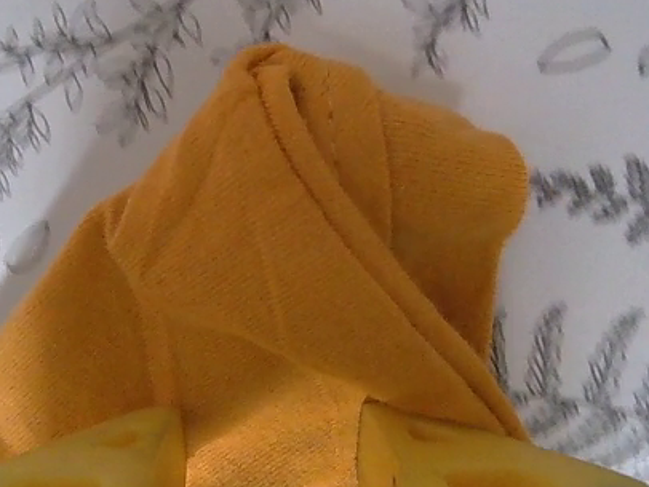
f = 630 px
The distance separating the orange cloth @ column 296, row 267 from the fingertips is 1.1in.
